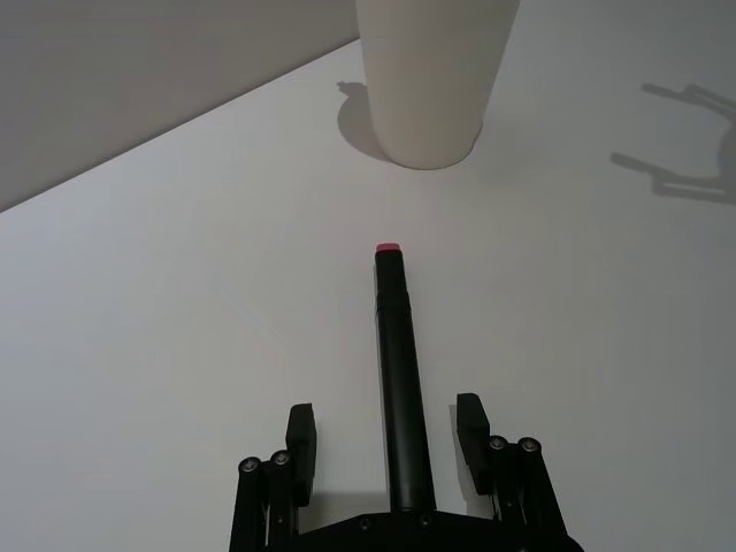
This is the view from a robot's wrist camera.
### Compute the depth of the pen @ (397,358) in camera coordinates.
17.4 centimetres

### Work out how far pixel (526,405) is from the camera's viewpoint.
18.1 centimetres

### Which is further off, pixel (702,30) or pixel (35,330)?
Pixel (702,30)

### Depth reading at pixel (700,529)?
15.6 centimetres

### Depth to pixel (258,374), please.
18.8 centimetres

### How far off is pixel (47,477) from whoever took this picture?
16.3 centimetres

